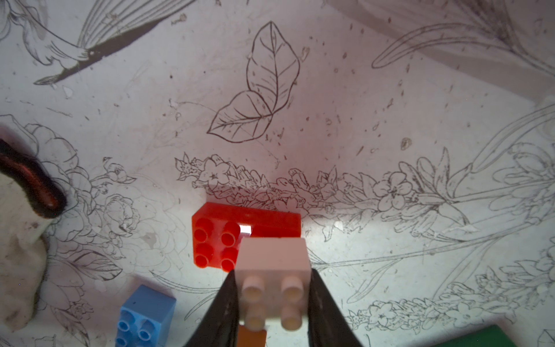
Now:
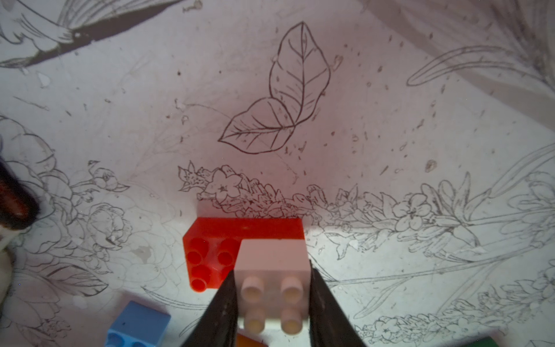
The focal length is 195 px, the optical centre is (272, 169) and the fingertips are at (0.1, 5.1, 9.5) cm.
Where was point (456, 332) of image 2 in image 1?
[457, 318]
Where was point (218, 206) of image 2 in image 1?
[211, 192]
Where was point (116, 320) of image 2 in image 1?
[128, 299]
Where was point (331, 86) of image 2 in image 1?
[301, 75]
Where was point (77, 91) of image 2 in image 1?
[93, 99]
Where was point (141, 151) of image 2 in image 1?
[144, 146]
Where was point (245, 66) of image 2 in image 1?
[225, 65]
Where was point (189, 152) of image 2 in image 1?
[183, 145]
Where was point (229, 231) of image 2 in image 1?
[223, 215]
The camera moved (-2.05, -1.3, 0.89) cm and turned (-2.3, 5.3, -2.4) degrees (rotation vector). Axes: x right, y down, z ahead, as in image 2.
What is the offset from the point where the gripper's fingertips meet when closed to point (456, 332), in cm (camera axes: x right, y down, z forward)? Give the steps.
Match in image 1: (457, 318)
Lens distortion: small
With the camera's turn undone = (457, 318) rotated by (2.3, -5.3, 2.4) degrees = (416, 302)
Parallax in x = 416 - 456 = -40 px
Pixels from centre = 416 - 272 = 144 px
Depth = (focal length × move right - pixels from centre × move ahead) / parallax = (195 × (-2.05) - 144 × 0.89) / (-40) = (-399.75 - 128.16) / (-40) = -527.91 / (-40) = 13.2 cm
Right of the camera ≈ 12.4 cm
Down from the camera ≈ 10.3 cm
From the fingertips = (right, down, depth) - fingertips = (12.4, 10.3, 13.2) - (0.1, 5.1, 9.5) = (12.3, 5.2, 3.7) cm
Would the fingertips close on that exact spot? no
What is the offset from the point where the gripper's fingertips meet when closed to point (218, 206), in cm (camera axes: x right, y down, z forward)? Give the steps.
Match in image 1: (211, 192)
Lens distortion: small
With the camera's turn undone = (211, 192) rotated by (2.3, -5.3, 2.4) degrees = (190, 182)
Parallax in x = 190 - 218 = -28 px
Pixels from centre = 190 - 272 = -82 px
Depth = (focal length × move right - pixels from centre × move ahead) / parallax = (195 × (-2.05) - (-82) × 0.89) / (-28) = (-399.75 - (-72.98)) / (-28) = -326.77 / (-28) = 11.7 cm
Right of the camera ≈ -3.2 cm
Down from the camera ≈ 2.0 cm
From the fingertips = (right, down, depth) - fingertips = (-3.2, 2.0, 11.7) - (0.1, 5.1, 9.5) = (-3.3, -3.1, 2.2) cm
Would the fingertips close on that exact spot? no
